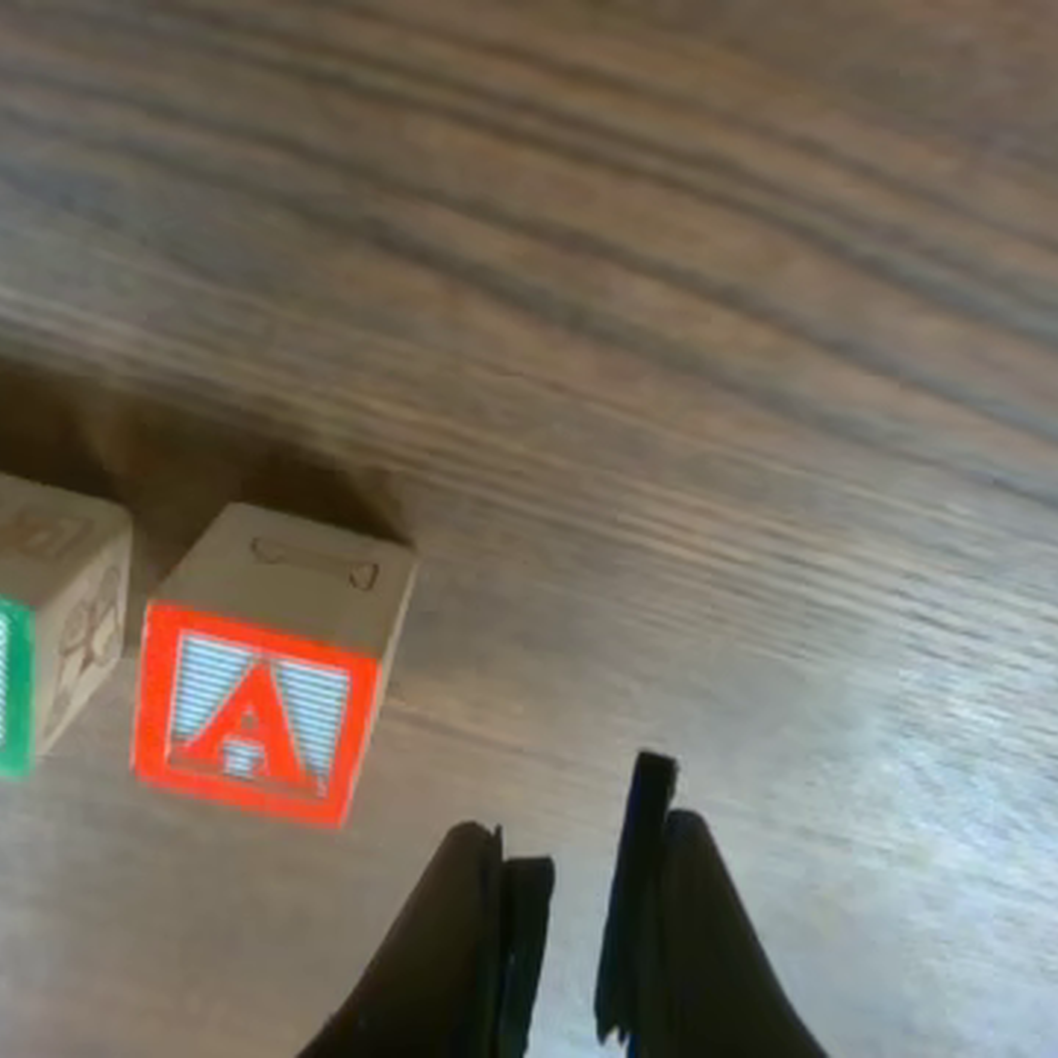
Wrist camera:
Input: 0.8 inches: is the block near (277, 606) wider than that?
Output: Yes
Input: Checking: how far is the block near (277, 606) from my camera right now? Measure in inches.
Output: Roughly 4.9 inches
